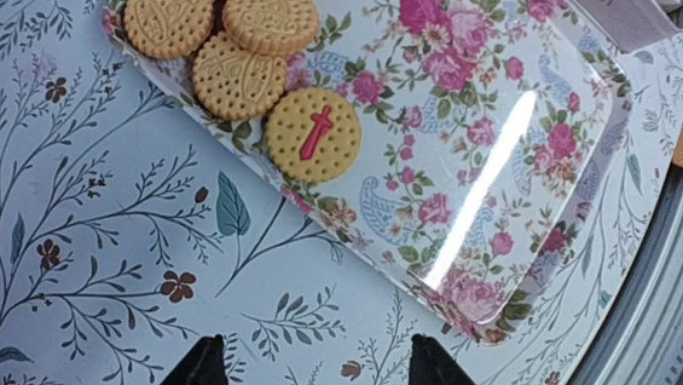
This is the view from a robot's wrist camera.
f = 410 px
Question: Which direction, right or left, would you tug the round golden cookie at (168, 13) to get it farther from the middle of the image?
Answer: left

Question: Is the strip of image to the left of the floral tray at (487, 99) wider than the strip to its right?
Answer: yes

